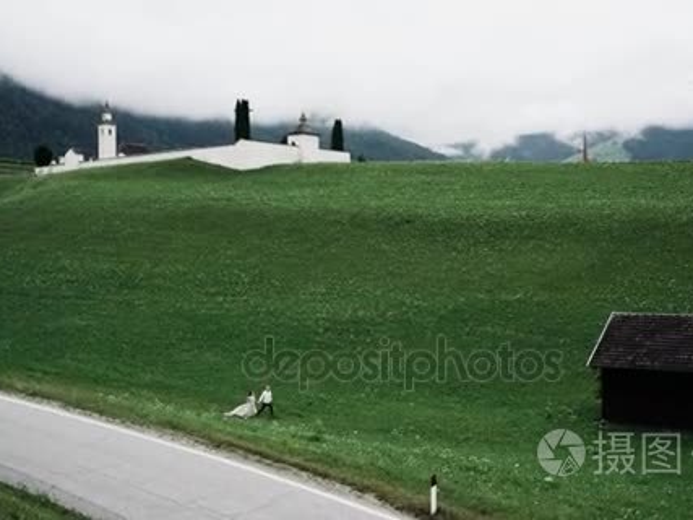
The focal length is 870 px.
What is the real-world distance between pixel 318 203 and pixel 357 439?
44.5m

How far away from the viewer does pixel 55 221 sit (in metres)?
72.1

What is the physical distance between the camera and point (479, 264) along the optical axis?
55.9 metres

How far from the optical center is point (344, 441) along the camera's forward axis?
28.2 meters

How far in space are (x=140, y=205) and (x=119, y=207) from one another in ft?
5.70

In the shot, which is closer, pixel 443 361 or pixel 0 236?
pixel 443 361

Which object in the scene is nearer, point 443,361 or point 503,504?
point 503,504

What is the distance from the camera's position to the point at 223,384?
38675 millimetres

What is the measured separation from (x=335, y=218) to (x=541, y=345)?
2839 cm

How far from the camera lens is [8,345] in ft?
141

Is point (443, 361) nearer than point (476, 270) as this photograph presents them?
Yes

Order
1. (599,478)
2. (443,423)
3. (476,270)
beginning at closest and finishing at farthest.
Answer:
1. (599,478)
2. (443,423)
3. (476,270)

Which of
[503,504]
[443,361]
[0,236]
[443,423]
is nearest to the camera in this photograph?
[503,504]

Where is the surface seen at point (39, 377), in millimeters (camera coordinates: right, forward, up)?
(-12428, 36372, -4780)

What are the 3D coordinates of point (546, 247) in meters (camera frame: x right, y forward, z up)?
(13.45, 58.19, 0.82)

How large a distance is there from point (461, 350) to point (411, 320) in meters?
4.73

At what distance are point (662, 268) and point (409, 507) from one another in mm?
38377

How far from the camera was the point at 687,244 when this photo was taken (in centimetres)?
5633

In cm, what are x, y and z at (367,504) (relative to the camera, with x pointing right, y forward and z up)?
(47, 1943, -543)

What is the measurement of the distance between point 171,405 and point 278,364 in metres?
8.63

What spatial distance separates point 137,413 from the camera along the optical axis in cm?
2720

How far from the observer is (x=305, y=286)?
176ft

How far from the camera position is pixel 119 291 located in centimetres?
5348
